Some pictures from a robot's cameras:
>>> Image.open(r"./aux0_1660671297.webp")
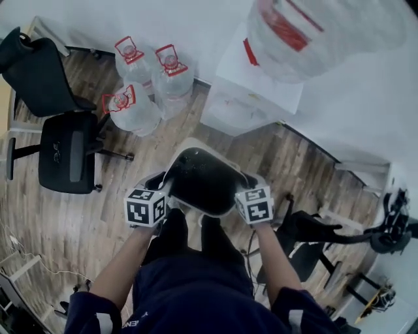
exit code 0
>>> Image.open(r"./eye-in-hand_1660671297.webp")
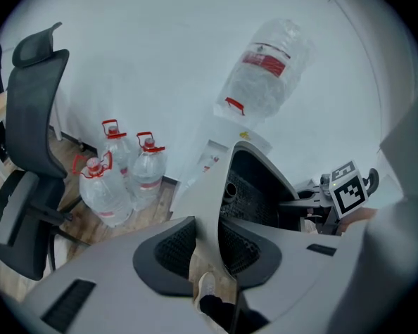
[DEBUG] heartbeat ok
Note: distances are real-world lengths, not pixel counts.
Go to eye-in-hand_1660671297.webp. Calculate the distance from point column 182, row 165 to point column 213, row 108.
56.7cm
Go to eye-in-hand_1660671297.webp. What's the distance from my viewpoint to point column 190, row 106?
57.0cm
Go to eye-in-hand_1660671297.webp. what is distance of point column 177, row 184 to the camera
99.6cm
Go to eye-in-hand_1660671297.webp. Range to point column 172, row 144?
73.0cm
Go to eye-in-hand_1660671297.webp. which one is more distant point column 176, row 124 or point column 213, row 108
Point column 176, row 124
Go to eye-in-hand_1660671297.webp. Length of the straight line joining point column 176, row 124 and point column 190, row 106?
14.7cm
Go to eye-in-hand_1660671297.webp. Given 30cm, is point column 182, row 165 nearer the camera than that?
No
